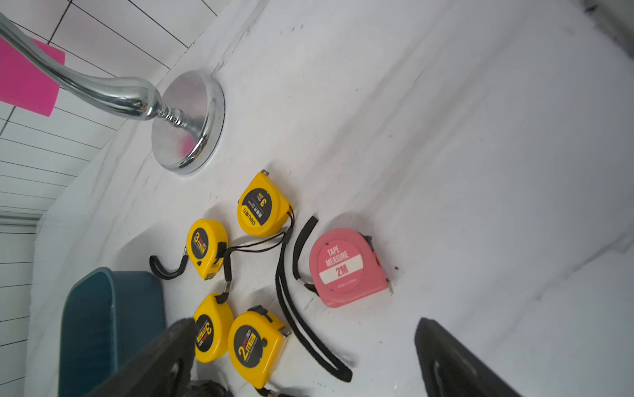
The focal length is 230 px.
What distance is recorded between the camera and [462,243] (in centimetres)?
17.8

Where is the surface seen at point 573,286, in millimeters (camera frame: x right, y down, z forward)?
(157, 50, 150)

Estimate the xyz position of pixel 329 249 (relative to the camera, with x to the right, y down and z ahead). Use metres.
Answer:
(0.010, 0.040, 0.192)

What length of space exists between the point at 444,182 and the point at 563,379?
0.426 feet

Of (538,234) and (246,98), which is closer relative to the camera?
(538,234)

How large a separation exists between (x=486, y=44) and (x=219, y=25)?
36.9 cm

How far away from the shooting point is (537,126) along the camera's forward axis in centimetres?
17.0

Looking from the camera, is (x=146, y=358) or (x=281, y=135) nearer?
(x=146, y=358)

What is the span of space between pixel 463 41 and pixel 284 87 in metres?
0.182

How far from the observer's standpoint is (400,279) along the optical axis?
0.632 feet

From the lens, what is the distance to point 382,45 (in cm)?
23.3

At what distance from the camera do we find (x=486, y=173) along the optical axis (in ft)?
0.586

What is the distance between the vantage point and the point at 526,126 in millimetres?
173

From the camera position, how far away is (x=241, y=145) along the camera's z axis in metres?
0.300

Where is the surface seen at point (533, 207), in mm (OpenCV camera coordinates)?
(146, 6, 164)

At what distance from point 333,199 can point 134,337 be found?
11.53 inches

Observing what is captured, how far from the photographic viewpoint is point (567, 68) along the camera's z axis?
0.552 ft

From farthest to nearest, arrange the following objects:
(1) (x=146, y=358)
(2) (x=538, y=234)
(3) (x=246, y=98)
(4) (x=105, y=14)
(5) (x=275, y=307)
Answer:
1. (4) (x=105, y=14)
2. (3) (x=246, y=98)
3. (5) (x=275, y=307)
4. (2) (x=538, y=234)
5. (1) (x=146, y=358)

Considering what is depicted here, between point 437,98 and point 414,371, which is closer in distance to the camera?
point 414,371

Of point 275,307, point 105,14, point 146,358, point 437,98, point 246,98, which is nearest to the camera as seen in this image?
point 146,358

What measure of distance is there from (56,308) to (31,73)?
519 mm

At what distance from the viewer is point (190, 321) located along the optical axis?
0.088 metres

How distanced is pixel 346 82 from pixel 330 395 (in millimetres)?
278
